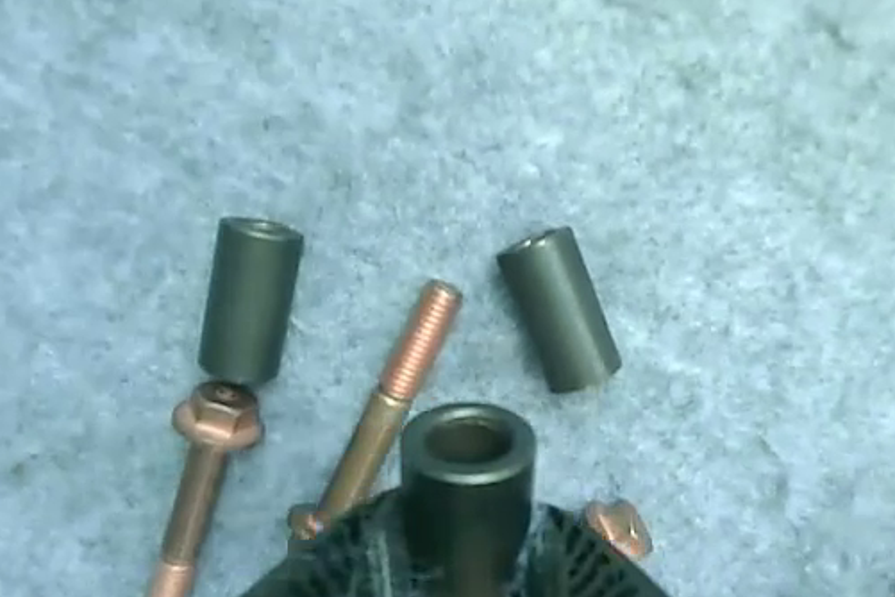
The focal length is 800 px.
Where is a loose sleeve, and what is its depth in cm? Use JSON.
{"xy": [558, 311], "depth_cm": 17.2}
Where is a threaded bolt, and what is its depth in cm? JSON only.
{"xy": [390, 394], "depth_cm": 18.5}
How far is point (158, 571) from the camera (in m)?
0.200
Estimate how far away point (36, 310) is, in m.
0.189
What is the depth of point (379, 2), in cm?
16.9
